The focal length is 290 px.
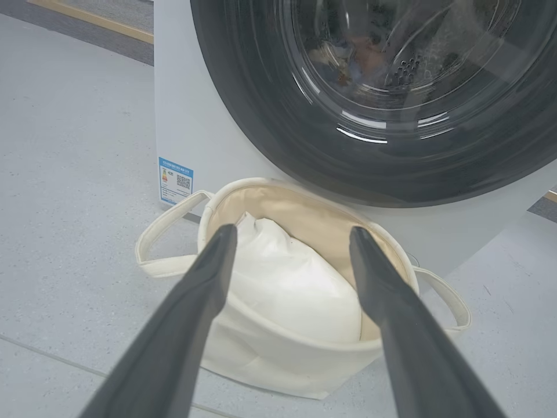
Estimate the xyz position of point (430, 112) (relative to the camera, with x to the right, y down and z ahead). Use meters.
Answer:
(0.210, -0.134, 0.378)

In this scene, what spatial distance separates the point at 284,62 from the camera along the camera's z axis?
0.360 meters

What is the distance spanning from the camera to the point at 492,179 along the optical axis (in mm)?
347

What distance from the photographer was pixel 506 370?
553 millimetres

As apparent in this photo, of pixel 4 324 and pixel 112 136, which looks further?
pixel 112 136

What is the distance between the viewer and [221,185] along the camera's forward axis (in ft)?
1.792

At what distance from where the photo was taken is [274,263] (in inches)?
19.69

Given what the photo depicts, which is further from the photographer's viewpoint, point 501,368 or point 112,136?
point 112,136

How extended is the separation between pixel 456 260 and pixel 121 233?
2.156 feet

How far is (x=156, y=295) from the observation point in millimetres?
520

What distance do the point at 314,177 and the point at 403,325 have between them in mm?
372

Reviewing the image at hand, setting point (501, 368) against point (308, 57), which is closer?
point (308, 57)

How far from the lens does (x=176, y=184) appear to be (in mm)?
583

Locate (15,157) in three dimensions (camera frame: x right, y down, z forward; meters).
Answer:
(-0.604, -0.118, 0.673)

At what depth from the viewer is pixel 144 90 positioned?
1.004 metres

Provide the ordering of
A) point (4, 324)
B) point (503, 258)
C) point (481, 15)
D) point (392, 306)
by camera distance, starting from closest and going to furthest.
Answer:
1. point (392, 306)
2. point (481, 15)
3. point (4, 324)
4. point (503, 258)

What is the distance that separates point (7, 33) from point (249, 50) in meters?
1.327

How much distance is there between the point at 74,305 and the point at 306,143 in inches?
17.85

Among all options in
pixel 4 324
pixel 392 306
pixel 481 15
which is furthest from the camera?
pixel 4 324

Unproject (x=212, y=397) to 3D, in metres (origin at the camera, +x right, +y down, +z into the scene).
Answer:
(-0.098, 0.280, 0.433)

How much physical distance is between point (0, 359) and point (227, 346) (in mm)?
333

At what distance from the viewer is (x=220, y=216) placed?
437mm

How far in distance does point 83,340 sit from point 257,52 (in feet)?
1.593
